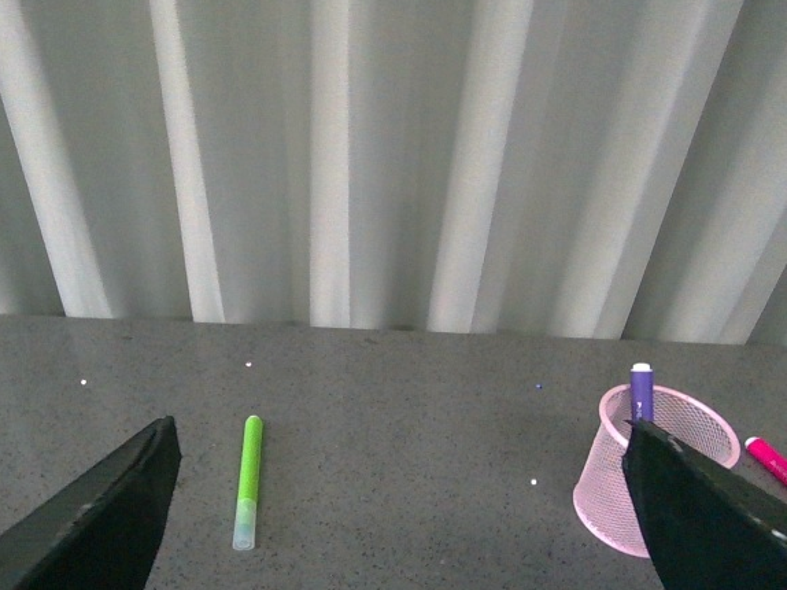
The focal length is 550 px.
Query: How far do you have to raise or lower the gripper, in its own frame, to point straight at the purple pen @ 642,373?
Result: 16.3 centimetres down
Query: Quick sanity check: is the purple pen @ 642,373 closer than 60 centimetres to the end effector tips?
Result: yes
